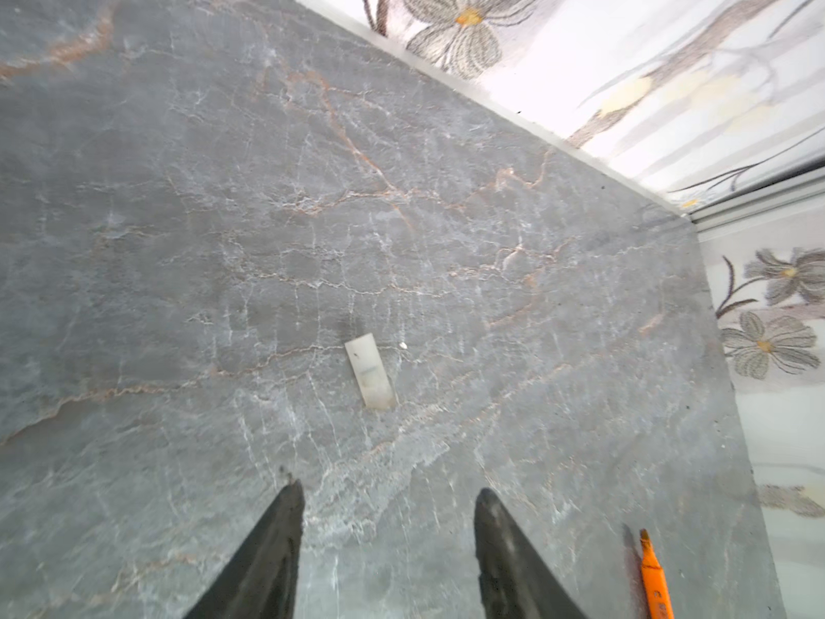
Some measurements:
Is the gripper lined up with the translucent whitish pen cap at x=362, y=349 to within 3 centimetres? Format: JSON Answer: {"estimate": true}
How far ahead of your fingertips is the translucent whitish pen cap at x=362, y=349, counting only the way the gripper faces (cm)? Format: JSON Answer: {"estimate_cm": 9.2}
